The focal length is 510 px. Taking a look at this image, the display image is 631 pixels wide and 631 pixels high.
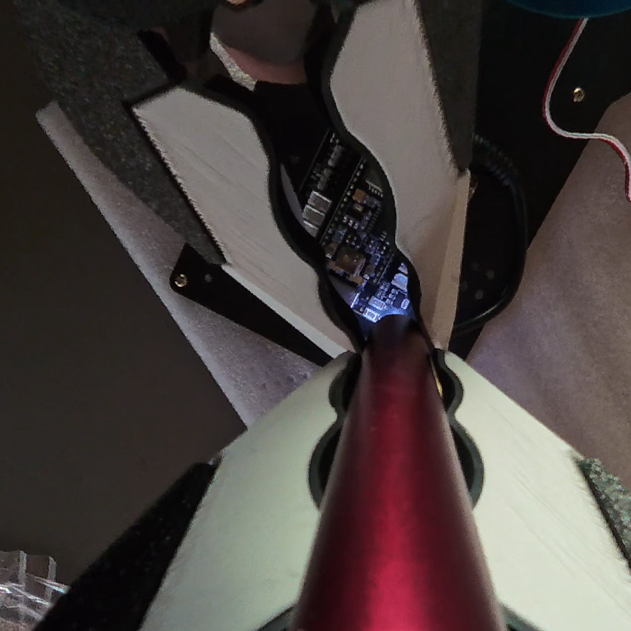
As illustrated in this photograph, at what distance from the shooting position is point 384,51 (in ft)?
0.41

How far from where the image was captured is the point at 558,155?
22.2 cm

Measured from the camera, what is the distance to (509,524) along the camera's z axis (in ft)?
0.24

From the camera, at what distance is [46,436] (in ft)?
0.85

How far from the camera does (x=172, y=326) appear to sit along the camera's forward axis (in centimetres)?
25.2

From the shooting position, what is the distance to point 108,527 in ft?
0.85

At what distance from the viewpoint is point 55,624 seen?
6.7 centimetres

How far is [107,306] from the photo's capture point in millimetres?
254
